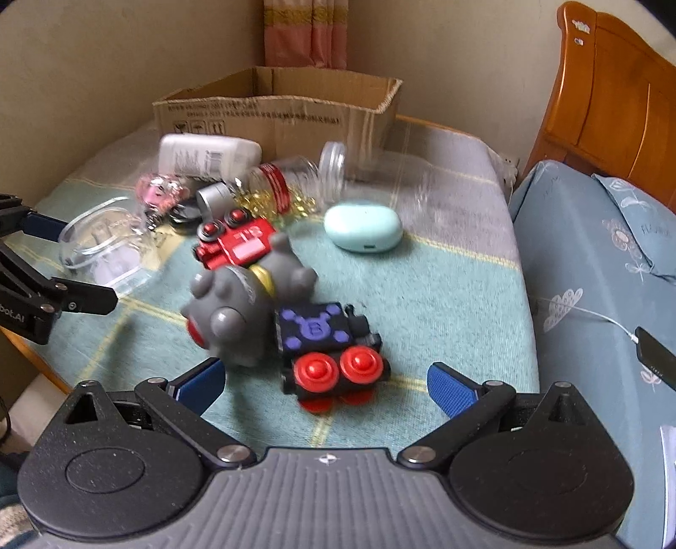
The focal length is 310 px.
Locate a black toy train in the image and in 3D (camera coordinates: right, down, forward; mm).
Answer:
(334,351), at (4, 30, 149)

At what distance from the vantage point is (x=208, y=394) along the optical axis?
111 mm

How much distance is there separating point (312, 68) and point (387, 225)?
14.89 inches

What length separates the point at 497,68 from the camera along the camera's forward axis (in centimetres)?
77.7

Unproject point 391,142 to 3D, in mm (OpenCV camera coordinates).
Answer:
(87, -199, 389)

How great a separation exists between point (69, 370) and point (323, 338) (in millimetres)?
170

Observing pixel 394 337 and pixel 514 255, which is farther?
pixel 514 255

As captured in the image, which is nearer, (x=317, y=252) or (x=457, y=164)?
(x=317, y=252)

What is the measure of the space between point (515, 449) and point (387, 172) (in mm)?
317

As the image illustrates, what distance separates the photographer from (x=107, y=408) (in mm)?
64

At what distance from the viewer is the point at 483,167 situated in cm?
36.8

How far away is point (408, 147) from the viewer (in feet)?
1.256

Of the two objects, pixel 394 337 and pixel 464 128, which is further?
pixel 464 128

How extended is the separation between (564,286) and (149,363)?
2.342ft

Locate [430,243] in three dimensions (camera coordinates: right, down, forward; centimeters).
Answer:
(8.5, -3.7, 24.8)

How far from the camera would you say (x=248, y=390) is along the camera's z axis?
15.9cm

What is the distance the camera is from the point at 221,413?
149 millimetres

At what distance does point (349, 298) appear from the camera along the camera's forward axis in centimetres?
20.5
